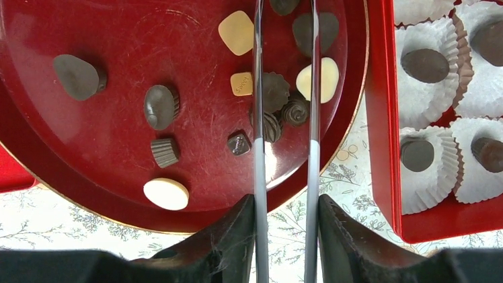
1. Starting from the centre of the picture, which direction leads toward the red plate at (80, 141), left or right?
A) left B) right
A) left
2. If you stood in front of the camera facing into its lens, which hand would be on the side of the red plate at (80, 141): left or right?
A) right B) left
A) right
